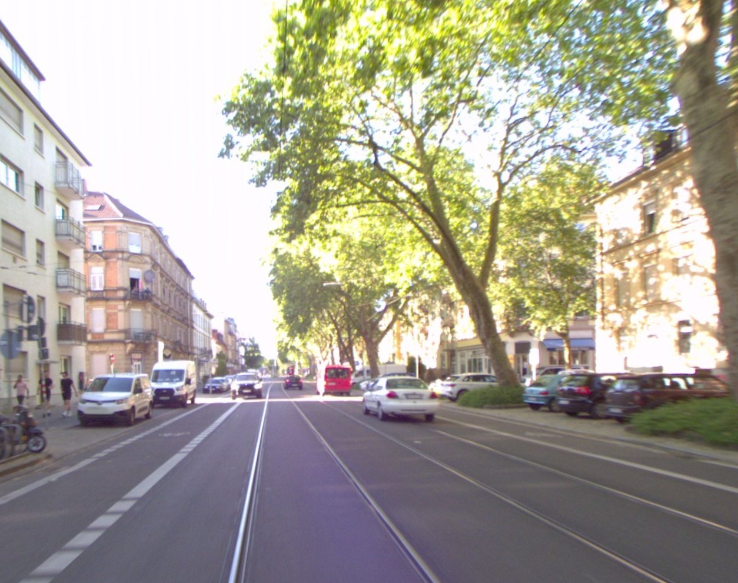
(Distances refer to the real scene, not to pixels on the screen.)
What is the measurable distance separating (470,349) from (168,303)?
32.6 metres

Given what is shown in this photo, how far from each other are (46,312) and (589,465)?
24021mm

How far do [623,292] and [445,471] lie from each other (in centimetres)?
3084

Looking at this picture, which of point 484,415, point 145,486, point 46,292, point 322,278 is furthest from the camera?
point 322,278

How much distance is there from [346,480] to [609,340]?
3261cm

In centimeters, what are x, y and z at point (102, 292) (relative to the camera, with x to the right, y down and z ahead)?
(-2302, -11, 4317)

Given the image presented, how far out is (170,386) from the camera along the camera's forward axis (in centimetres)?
2557

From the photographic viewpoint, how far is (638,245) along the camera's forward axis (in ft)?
115

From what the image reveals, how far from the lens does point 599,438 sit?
14201 mm

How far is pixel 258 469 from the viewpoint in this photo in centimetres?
896

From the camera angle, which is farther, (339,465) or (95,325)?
(95,325)

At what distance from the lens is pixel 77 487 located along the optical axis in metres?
7.63

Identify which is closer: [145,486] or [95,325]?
[145,486]

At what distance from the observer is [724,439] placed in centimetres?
1146

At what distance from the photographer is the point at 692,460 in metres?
11.2

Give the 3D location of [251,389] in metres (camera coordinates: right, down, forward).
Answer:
(-7.52, 6.08, 32.21)

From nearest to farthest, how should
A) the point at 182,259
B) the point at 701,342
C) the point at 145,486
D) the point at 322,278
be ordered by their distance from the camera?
1. the point at 145,486
2. the point at 701,342
3. the point at 322,278
4. the point at 182,259

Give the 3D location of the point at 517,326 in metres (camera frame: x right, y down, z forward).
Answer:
(12.35, 3.40, 50.55)

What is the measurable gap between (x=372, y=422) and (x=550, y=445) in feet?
19.3

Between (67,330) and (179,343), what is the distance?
3345 centimetres

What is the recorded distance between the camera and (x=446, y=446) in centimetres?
1177

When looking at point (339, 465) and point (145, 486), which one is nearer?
point (145, 486)

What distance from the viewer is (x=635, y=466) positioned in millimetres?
9989
